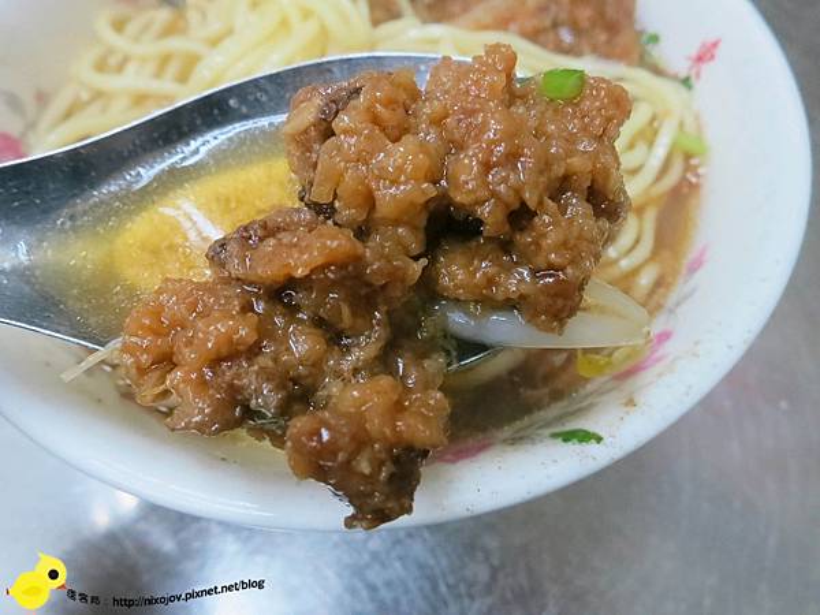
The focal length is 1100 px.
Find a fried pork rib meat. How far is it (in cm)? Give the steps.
Position in the image: (381, 267)
Edge pixels: (197, 431), (607, 82)
Span in the image = sqrt((607 - 197)^2 + (431 - 82)^2) = 538 px
Real span: about 7.0 cm
Distance from the camera = focal length * real span / span in the image = 1100 * 7.0 / 538 = 14.3 cm
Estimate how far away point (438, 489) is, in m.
0.154
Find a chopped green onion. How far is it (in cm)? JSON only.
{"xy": [577, 436], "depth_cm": 15.8}
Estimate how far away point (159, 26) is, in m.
0.221
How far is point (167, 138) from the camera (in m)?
0.190
